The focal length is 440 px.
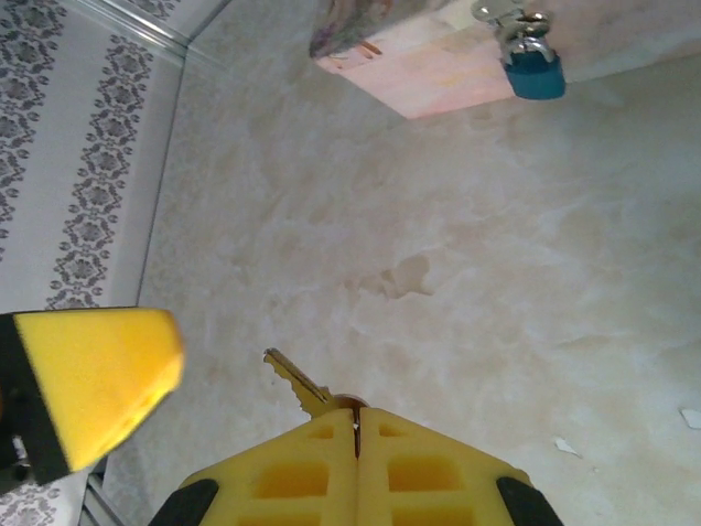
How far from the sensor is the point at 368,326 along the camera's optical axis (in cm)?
29.4

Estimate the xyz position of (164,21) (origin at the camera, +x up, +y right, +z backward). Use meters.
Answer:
(0.414, -0.319, -0.741)

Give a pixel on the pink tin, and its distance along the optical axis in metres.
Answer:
[422,78], 0.246 metres

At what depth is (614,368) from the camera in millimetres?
184

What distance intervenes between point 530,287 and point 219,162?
16.85 inches

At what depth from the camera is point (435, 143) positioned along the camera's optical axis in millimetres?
285

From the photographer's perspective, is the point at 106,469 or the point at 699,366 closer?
the point at 699,366

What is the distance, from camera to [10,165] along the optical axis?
0.61 meters

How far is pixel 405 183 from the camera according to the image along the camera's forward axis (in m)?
0.30

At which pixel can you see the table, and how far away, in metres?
(461, 275), 0.250 metres

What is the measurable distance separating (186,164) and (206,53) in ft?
0.61

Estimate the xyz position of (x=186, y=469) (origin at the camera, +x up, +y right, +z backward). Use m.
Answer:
(-0.209, -0.166, -0.433)

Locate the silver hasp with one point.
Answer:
(507, 14)

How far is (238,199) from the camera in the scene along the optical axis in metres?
0.48

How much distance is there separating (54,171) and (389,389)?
0.64m

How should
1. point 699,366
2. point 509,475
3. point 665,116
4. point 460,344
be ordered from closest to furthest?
point 509,475, point 699,366, point 665,116, point 460,344

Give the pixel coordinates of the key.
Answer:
[288,377]

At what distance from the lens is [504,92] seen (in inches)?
9.63

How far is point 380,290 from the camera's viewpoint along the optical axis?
293 mm

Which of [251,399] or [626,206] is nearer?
[626,206]
